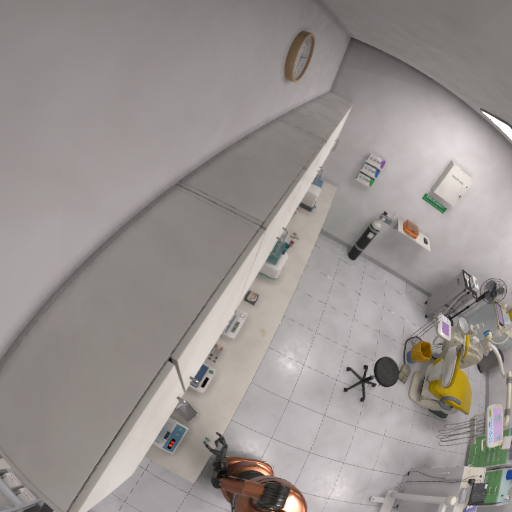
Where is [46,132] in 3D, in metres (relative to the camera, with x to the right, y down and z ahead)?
(-0.325, -0.192, 0.255)

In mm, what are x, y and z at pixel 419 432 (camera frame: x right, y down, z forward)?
(2121, 2289, 2158)

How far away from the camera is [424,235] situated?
3.029 m

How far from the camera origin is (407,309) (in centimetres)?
336.3

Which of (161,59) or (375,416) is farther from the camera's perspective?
(375,416)

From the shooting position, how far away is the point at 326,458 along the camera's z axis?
1.899 meters

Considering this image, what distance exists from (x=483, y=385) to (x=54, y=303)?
5577mm

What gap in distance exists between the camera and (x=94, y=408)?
1.057 ft

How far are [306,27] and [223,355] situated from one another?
1999mm

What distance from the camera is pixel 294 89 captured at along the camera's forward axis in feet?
4.165

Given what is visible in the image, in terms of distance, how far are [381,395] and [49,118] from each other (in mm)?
3445

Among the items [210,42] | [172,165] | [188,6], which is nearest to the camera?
[188,6]

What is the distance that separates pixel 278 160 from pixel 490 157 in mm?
2989

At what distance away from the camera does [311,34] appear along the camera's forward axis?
84.9 centimetres

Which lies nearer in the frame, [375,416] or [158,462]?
[158,462]

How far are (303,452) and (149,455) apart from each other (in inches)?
63.36

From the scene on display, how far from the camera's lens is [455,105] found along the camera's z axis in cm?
177.1

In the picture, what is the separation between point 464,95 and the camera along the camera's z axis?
4.319ft

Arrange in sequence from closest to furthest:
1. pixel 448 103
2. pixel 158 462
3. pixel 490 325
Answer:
pixel 158 462, pixel 448 103, pixel 490 325

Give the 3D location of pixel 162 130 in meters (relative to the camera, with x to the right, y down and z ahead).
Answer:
(-0.230, -0.309, 0.530)

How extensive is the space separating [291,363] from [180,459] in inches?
65.10

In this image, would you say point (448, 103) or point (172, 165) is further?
point (448, 103)

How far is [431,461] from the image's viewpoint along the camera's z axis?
188.6 cm
